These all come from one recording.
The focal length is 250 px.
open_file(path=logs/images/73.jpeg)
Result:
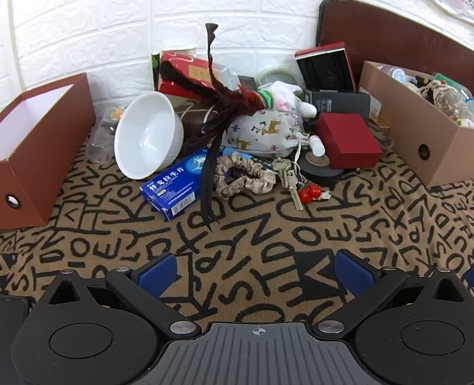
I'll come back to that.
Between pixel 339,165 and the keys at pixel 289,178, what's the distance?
72 mm.

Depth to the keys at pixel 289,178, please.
303 mm.

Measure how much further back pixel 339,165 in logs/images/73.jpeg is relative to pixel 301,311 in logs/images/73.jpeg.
110 mm.

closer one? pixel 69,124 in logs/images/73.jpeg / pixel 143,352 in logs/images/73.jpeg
Pixel 143,352 in logs/images/73.jpeg.

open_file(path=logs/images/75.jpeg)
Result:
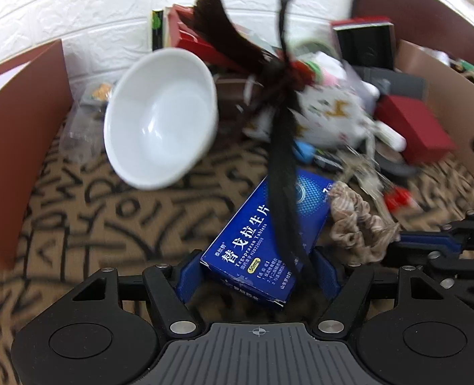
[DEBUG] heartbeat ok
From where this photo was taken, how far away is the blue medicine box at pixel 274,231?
138 mm.

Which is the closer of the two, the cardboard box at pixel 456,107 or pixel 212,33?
Pixel 212,33.

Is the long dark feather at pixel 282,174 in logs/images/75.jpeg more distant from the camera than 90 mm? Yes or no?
Yes.

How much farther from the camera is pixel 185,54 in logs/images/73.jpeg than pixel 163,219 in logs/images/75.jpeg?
218 mm.

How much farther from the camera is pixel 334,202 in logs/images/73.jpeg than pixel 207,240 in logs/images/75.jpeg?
119 mm.

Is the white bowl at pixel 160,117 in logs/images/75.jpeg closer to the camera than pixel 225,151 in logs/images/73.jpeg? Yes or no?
Yes.

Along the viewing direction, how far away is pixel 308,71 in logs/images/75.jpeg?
248 mm.

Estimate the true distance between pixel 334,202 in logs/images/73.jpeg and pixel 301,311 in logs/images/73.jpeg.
148 mm.

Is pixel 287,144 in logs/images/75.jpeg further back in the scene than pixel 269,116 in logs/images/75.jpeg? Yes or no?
No.

